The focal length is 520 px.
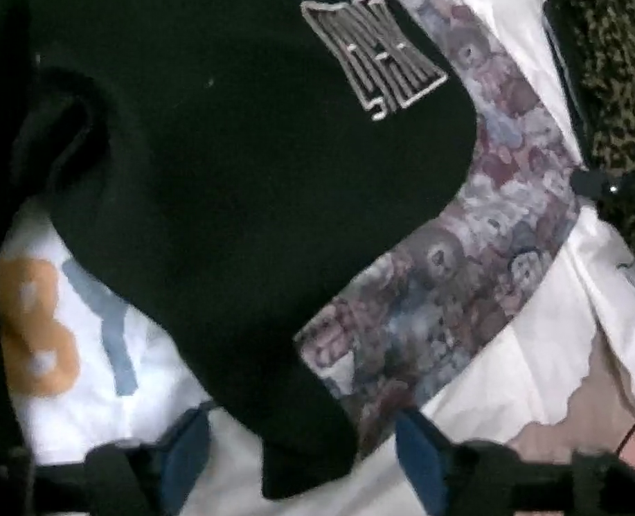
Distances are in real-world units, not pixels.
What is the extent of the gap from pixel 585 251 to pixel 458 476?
0.28 m

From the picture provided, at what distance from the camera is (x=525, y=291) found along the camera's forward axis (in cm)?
26.4

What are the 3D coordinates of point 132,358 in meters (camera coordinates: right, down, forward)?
(-0.069, 0.037, 0.178)

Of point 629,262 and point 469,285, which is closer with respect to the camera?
point 469,285

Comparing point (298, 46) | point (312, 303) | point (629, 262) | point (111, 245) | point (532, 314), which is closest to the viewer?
point (111, 245)

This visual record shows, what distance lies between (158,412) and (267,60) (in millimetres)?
164

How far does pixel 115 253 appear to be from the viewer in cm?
16.5

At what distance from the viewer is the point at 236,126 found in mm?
209

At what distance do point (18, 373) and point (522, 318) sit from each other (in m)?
0.26

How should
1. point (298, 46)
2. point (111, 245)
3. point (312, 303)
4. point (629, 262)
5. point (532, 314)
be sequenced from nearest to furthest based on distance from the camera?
point (111, 245)
point (312, 303)
point (298, 46)
point (532, 314)
point (629, 262)

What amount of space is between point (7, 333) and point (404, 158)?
201mm

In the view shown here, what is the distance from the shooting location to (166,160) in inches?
7.23

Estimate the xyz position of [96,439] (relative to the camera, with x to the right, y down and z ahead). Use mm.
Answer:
(-79, 64, 161)

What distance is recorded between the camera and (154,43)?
0.20m

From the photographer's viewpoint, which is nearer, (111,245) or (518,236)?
(111,245)

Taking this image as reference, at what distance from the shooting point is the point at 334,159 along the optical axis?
9.17 inches

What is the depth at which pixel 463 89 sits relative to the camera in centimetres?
30.3

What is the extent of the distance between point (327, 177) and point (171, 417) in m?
0.12

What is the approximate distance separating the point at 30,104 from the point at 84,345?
0.306ft

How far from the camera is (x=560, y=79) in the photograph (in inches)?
16.76

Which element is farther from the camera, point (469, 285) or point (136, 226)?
point (469, 285)

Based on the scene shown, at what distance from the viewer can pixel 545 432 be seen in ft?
0.86

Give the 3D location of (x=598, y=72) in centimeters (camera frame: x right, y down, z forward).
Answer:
(25.9, -17.6, 39.8)
